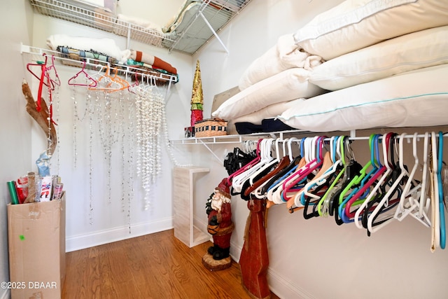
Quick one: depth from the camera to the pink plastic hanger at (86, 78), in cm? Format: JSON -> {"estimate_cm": 216.2}
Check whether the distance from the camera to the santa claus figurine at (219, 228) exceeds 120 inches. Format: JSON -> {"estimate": false}
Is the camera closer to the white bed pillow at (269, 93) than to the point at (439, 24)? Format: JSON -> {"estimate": false}
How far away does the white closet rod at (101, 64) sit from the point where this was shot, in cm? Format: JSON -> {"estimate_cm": 212.0}
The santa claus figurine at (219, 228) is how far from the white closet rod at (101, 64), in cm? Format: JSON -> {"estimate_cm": 185.8}
